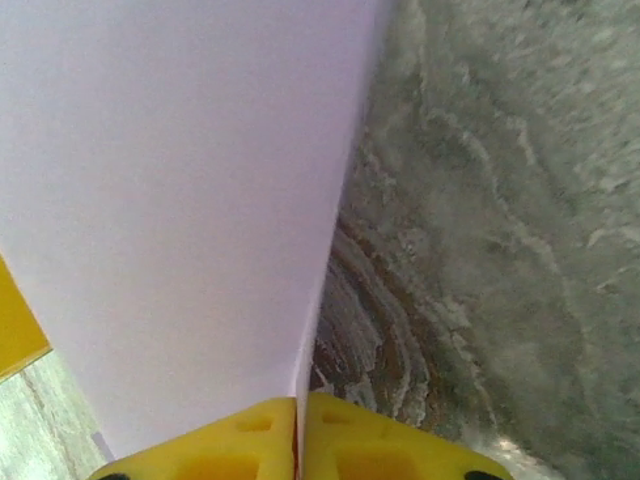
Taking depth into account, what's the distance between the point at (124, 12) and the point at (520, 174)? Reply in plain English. 86 mm or so.
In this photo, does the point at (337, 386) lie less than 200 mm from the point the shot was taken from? Yes.
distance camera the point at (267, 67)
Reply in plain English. Around 96 mm.
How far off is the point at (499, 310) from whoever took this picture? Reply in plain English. Depth: 93 mm.
